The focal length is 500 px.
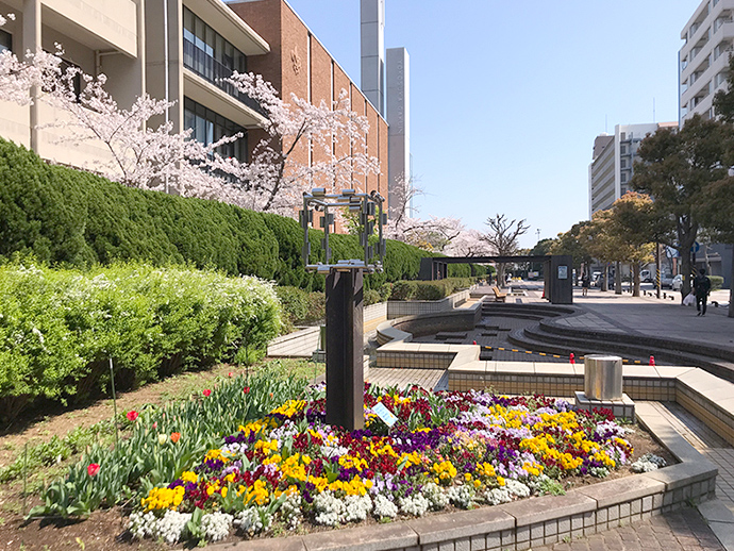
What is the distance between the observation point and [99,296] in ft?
17.6

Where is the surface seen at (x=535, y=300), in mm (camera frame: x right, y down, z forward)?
(11101, 1646, 33031)

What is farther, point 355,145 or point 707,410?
point 355,145

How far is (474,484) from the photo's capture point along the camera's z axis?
3760 mm

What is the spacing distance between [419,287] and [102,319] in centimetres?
1976

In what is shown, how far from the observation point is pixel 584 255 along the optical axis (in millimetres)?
55656

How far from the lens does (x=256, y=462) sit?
151 inches

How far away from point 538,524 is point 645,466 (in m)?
1.49

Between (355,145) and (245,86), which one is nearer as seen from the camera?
(245,86)

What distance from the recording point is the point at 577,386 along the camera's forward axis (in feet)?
24.4

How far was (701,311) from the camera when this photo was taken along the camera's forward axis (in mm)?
20609

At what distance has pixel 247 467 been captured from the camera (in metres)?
3.67

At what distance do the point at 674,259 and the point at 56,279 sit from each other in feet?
276

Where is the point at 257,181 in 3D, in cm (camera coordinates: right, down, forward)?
(-489, -423, 2252)

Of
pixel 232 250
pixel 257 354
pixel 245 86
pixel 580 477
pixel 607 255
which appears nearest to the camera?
pixel 580 477

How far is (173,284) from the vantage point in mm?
6910

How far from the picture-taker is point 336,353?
175 inches

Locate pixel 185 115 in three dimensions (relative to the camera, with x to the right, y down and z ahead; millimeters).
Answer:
(-7756, -6846, 21453)

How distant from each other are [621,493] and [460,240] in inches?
2313

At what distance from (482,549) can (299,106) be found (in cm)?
2494

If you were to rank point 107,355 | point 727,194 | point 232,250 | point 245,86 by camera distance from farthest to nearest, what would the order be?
1. point 245,86
2. point 727,194
3. point 232,250
4. point 107,355

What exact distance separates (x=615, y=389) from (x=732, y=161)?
1415 centimetres

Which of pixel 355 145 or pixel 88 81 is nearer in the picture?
pixel 88 81
